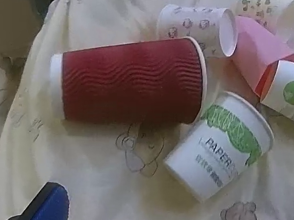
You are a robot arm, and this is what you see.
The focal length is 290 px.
true length of the large red ribbed cup at x=131, y=81: 13.5 cm
width across the large red ribbed cup at x=131, y=81: 7.1 cm
the large red ribbed cup at x=131, y=81 vs the pink cup at x=256, y=53 farther: the pink cup
